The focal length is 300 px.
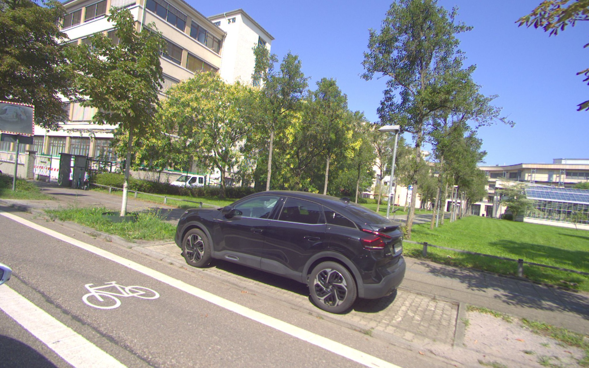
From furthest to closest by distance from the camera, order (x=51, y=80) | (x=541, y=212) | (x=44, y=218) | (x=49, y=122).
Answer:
(x=541, y=212)
(x=49, y=122)
(x=51, y=80)
(x=44, y=218)

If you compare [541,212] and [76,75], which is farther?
[541,212]

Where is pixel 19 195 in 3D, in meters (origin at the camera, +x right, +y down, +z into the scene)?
(-10.41, 0.13, 11.41)

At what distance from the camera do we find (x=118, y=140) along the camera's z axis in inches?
752

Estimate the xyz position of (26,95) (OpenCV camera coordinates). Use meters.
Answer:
(-12.18, -4.22, 13.69)

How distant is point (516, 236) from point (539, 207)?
37322 mm

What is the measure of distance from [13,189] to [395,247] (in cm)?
1583

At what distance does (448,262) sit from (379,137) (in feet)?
74.2

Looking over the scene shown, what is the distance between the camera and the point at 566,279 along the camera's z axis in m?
7.07

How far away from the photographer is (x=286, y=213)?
478cm

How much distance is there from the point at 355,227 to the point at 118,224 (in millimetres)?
6655

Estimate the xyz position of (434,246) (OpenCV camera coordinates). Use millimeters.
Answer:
(4549, 1714, 9931)

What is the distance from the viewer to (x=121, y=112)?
7400 mm

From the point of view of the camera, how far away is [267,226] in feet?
15.6

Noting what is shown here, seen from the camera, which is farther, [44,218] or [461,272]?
[44,218]

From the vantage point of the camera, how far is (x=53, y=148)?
39849 millimetres

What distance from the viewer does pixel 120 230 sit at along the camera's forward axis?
7263 mm

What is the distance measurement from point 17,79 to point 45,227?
40.8 ft

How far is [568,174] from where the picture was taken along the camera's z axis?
78.8 metres

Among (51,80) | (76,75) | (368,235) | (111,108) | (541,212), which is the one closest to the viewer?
(368,235)

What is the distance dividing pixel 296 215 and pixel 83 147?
41.4m

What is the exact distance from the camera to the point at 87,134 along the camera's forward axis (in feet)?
115

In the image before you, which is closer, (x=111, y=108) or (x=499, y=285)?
(x=499, y=285)
